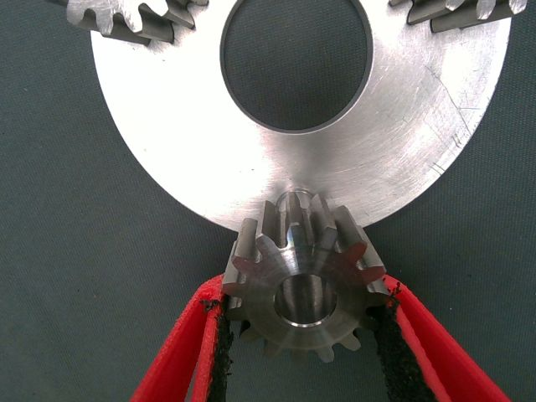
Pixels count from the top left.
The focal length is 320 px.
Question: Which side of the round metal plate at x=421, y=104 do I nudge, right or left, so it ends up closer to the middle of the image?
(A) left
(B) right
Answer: B

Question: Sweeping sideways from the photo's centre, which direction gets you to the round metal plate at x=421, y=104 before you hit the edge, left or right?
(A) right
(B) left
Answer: A

